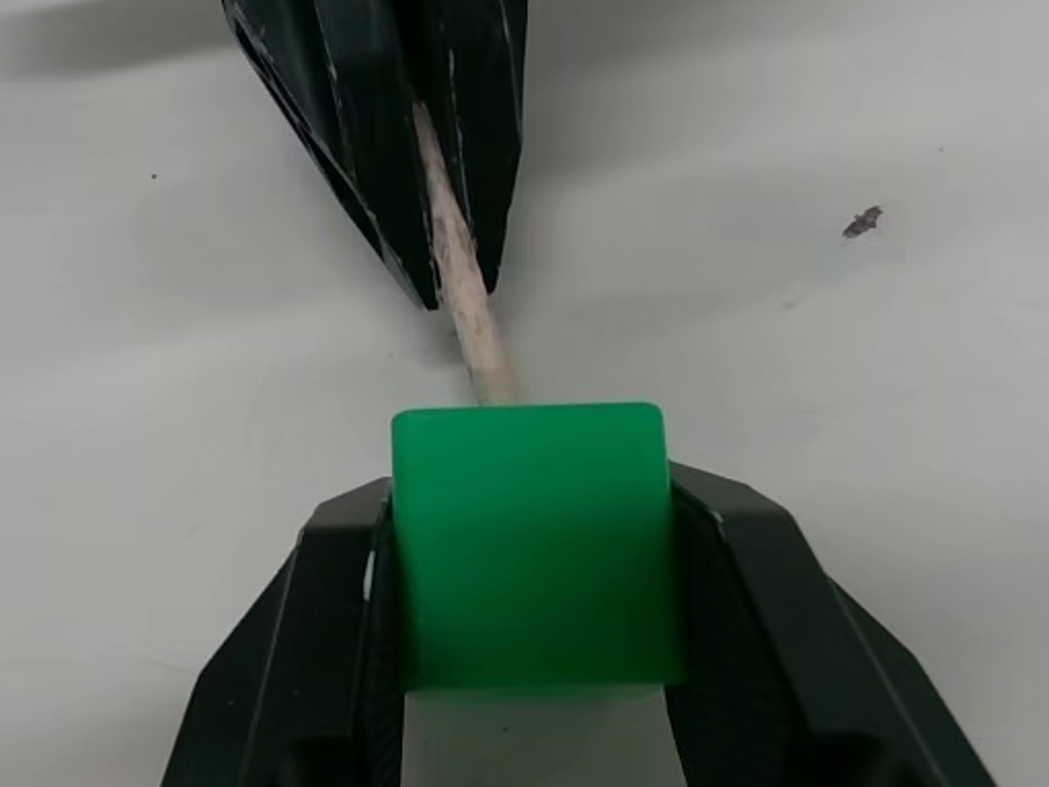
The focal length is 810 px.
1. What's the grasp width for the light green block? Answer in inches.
1.0 inches
